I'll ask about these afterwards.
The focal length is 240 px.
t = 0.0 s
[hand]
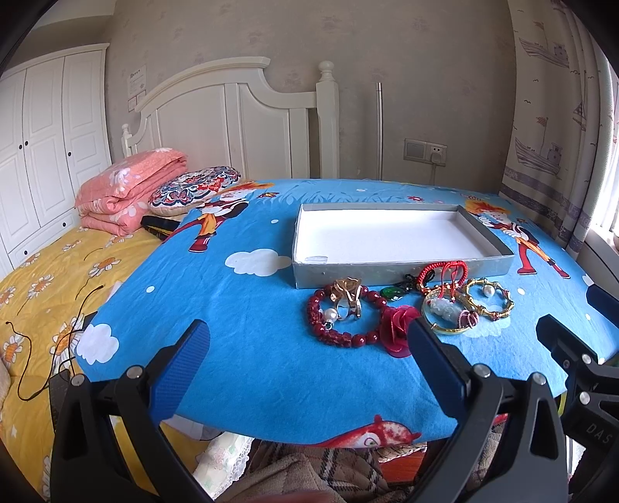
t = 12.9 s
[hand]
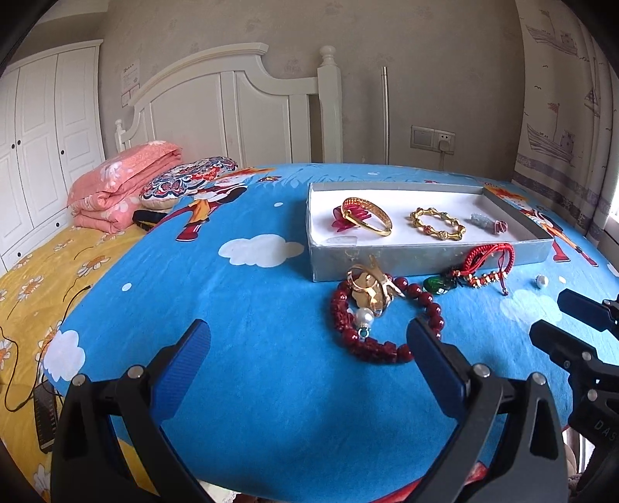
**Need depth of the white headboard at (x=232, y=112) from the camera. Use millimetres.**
875

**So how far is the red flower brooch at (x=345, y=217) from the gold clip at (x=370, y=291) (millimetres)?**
99

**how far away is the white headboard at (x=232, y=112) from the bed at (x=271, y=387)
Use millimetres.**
1075

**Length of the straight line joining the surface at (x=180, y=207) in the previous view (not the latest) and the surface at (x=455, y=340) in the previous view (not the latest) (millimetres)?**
790

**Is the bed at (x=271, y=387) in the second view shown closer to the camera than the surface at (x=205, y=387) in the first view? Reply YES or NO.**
YES

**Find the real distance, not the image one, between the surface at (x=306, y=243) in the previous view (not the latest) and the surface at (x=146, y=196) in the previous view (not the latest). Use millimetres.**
983

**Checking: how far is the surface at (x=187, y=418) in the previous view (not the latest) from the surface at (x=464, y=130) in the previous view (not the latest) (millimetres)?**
1085

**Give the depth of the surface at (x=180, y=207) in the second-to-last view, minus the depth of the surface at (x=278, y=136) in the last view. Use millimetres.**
-190

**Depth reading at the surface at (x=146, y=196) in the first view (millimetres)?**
902

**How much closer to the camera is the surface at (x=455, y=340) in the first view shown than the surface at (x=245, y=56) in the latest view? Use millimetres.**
531

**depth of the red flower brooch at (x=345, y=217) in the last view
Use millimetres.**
235

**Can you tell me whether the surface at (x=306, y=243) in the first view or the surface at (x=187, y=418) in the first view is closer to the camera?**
surface at (x=187, y=418) in the first view

